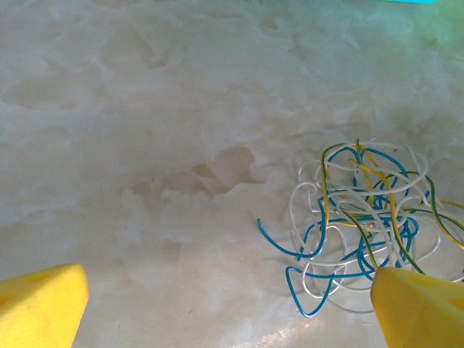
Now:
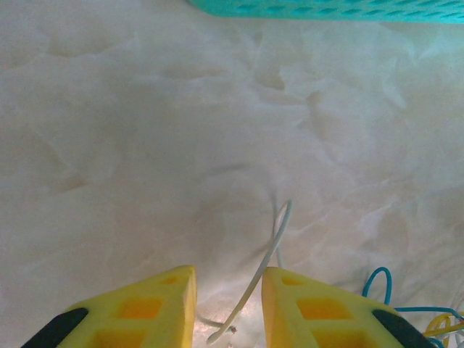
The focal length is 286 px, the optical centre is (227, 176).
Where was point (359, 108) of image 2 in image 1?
[327, 45]
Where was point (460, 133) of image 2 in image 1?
[402, 70]
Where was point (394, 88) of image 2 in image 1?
[350, 36]
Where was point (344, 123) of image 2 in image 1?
[318, 53]
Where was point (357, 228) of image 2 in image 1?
[332, 118]
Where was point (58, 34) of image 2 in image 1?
out of view
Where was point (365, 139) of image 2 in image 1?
[332, 64]
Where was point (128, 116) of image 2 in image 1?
[189, 33]
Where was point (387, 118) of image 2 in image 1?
[347, 53]
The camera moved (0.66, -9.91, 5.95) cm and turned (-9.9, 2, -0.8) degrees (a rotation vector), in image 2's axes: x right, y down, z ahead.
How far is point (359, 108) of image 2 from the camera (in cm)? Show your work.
Same point in image 1: (327, 45)
Lens distortion: small
Corrected for the turn = (327, 45) rotated by (9.9, -2, 0.8) degrees = (328, -17)
Disparity in y = -17 − 108 = -125 px
Pixels from centre = -17 − 176 = -193 px
Depth = (focal length × move down − pixels from centre × move ahead) / disparity = (286 × (-9.91) − (-193) × 5.95) / (-125) = (-2834.26 − (-1148.35)) / (-125) = -1685.91 / (-125) = 13.5 cm
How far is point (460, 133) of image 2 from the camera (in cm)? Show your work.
Same point in image 1: (402, 70)
Lens distortion: small
Corrected for the turn = (402, 70) rotated by (9.9, -2, 0.8) degrees = (404, 15)
Disparity in y = 15 − 133 = -118 px
Pixels from centre = 15 − 176 = -161 px
Depth = (focal length × move down − pixels from centre × move ahead) / disparity = (286 × (-9.91) − (-161) × 5.95) / (-118) = (-2834.26 − (-957.95)) / (-118) = -1876.31 / (-118) = 15.9 cm
